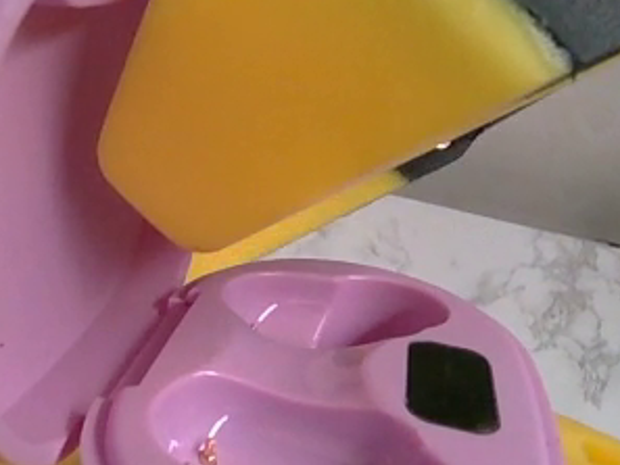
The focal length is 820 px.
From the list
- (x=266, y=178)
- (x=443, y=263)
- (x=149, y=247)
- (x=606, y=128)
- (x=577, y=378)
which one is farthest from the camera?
(x=606, y=128)

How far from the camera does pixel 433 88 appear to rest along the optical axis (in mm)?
63

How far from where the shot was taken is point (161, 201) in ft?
0.25

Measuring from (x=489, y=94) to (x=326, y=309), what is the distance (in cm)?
4.0

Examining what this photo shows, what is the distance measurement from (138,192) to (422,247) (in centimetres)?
57.0

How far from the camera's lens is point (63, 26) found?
0.233 ft

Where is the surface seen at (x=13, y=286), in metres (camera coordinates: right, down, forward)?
(-0.026, 0.005, 0.070)

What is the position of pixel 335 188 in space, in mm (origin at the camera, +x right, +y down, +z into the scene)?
(2, -4, 71)

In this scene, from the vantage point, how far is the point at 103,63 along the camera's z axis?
80mm

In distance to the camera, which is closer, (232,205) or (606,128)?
(232,205)

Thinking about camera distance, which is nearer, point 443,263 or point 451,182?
point 443,263

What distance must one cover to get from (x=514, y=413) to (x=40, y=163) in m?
0.05

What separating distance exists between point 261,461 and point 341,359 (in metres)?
0.01

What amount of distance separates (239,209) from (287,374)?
1.5 centimetres

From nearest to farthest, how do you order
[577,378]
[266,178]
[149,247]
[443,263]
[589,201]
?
1. [266,178]
2. [149,247]
3. [577,378]
4. [443,263]
5. [589,201]

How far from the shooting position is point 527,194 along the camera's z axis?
2.419 feet

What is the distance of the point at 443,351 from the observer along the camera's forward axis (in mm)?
80

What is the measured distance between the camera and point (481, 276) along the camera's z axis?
2.023 ft

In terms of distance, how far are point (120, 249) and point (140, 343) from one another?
0.59 inches

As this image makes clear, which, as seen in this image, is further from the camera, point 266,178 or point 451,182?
point 451,182

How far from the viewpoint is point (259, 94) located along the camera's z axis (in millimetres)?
68

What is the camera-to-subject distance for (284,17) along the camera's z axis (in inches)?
2.54

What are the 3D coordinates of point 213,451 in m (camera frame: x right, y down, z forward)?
(-0.008, 0.018, 0.067)
